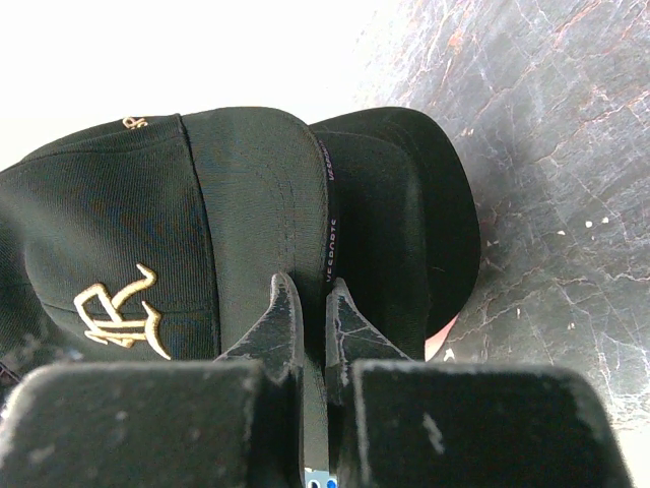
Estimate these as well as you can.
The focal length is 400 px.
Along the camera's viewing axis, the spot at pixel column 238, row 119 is 7.1 inches out.
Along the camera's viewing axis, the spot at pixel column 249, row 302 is 6.4 inches out.
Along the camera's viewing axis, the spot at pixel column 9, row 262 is 7.4 inches out.
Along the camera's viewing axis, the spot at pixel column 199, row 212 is 6.9 inches out.
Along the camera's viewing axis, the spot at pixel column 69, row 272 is 7.0 inches out.
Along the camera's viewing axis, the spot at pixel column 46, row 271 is 7.2 inches out.
